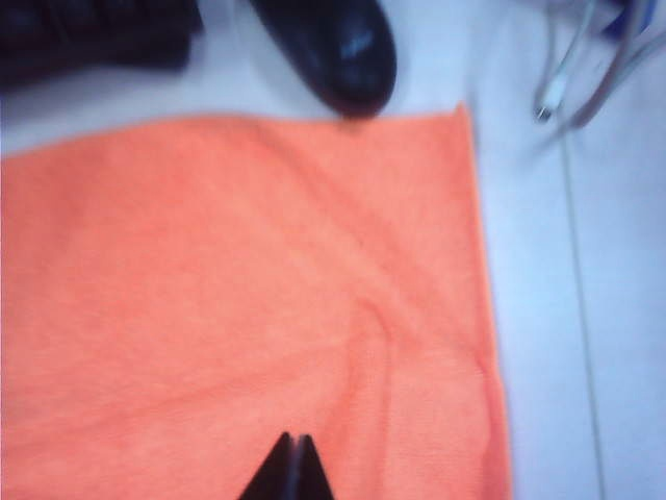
(1) Is the pointing axis of your fingers within 0.04 metres of the black mouse? True or false?
Solution: false
(2) Q: lateral offset of the keyboard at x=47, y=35 from the end effector's fingertips. Roughly is fine.
Solution: left: 0.13 metres
(3) how far ahead along the gripper direction is the black mouse
Roughly is fine.
Solution: 0.20 metres
